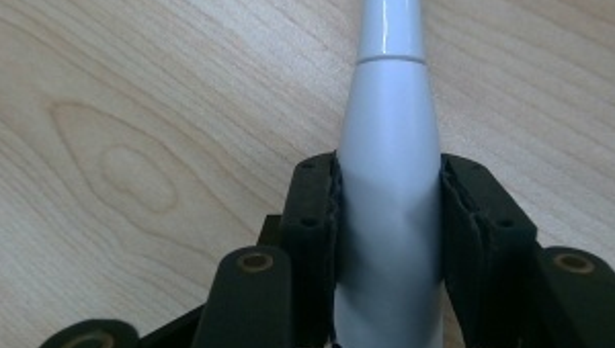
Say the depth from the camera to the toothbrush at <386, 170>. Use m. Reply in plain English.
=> About 0.087 m from the camera.
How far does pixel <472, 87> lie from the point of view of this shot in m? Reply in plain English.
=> Around 0.113 m.
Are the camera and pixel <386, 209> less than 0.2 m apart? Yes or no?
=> yes
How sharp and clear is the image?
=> It is slightly soft and grainy, but the main shapes are easy to make out.
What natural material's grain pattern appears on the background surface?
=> Wood
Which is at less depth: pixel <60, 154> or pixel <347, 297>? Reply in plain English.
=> That would be pixel <347, 297>.
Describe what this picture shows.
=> A black gripper holds a smooth, pale object that looks like an electric toothbrush handle, above a light surface with a wood-grain pattern.
